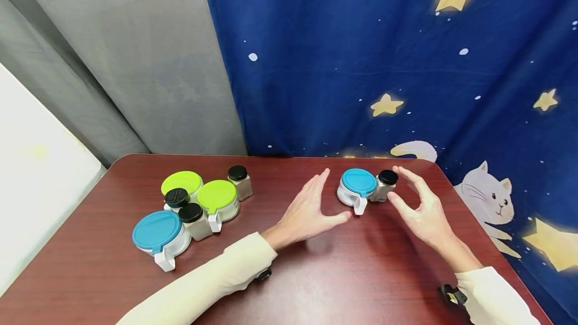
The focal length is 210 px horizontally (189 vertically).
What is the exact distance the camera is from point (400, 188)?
511 millimetres

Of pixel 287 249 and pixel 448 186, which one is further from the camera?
pixel 448 186

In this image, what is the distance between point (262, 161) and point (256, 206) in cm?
17.6

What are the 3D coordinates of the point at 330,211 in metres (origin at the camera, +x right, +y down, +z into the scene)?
(0.094, 0.143, 0.551)

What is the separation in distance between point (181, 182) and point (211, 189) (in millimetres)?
71

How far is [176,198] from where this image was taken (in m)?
0.42

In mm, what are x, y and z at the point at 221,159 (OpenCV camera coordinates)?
(-222, -8, 647)

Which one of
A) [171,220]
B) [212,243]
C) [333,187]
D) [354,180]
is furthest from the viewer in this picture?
[333,187]

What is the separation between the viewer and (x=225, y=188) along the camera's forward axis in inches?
18.90

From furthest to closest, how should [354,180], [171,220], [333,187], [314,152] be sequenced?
1. [314,152]
2. [333,187]
3. [354,180]
4. [171,220]

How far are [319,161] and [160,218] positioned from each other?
448 mm

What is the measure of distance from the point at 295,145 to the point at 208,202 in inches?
12.07

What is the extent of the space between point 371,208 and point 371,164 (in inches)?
6.95

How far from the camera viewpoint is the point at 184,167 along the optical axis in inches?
23.98

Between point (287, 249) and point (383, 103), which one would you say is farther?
point (383, 103)

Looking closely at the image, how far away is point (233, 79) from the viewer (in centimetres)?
46.3

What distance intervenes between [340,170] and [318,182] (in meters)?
0.25

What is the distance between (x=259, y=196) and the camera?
22.08 inches

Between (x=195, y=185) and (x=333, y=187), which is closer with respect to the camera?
(x=195, y=185)

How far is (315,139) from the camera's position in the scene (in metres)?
0.62

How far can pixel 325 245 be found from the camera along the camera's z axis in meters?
0.48

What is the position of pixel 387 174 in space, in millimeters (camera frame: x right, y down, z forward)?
(222, 33, 510)

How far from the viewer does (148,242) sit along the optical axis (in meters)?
0.39
